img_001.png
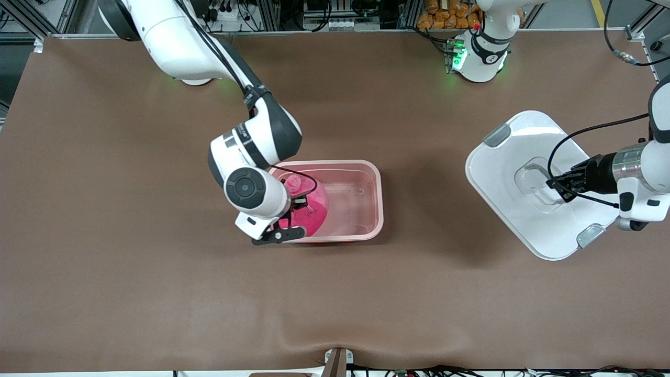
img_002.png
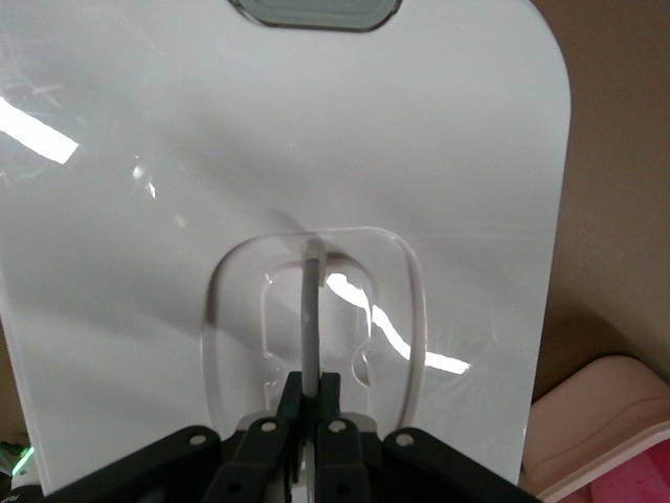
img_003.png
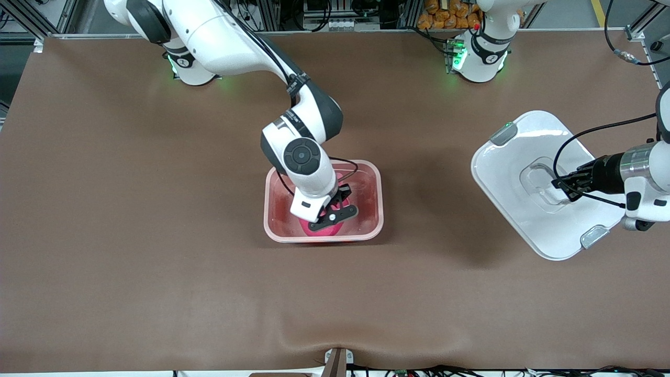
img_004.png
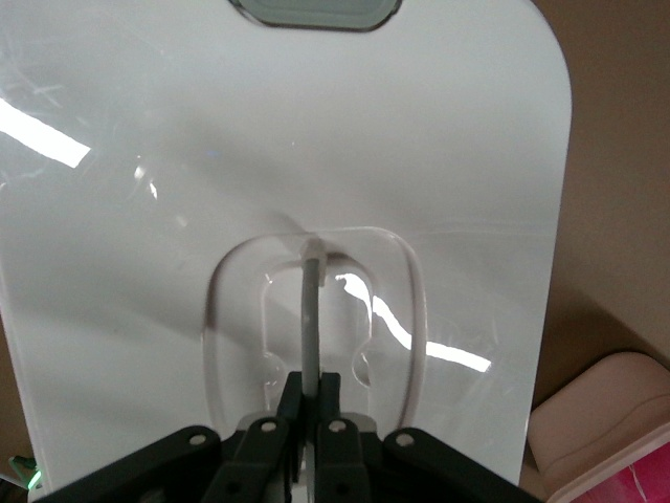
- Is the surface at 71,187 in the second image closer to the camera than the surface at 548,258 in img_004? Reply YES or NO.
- YES
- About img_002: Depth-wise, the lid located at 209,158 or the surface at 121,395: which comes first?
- the lid located at 209,158
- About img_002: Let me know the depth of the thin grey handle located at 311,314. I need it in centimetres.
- about 14.4 cm
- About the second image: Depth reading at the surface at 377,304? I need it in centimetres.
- about 19.5 cm
